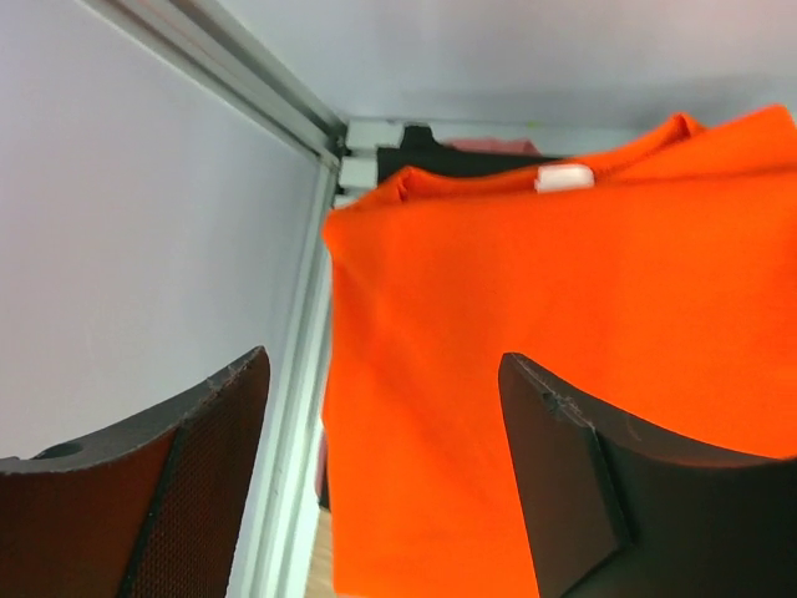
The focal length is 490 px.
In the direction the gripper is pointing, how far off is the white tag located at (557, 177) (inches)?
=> about 4.2 inches
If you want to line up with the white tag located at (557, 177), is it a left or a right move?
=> right
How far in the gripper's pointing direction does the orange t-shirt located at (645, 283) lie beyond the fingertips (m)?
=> about 0.054 metres
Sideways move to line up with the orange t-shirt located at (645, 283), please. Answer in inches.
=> right 4.2 inches
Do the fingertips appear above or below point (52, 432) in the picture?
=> above
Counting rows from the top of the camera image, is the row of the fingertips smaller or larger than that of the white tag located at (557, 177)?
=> larger
